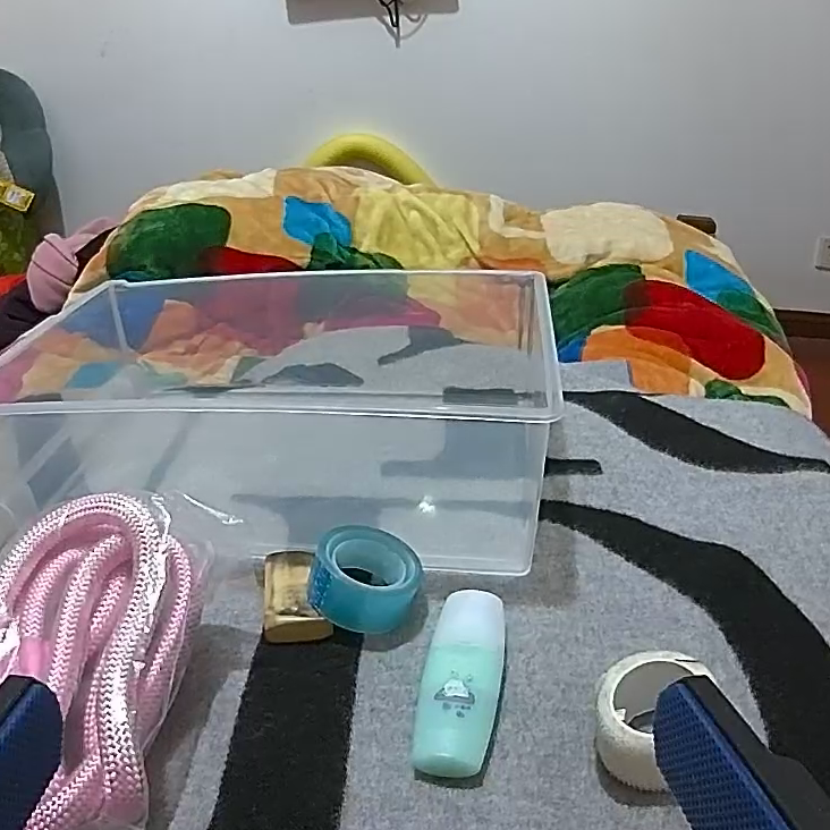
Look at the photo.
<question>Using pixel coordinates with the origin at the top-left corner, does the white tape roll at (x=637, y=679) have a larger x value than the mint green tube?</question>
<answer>yes</answer>
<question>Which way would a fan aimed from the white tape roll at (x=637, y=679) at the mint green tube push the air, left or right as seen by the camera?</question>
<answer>left</answer>
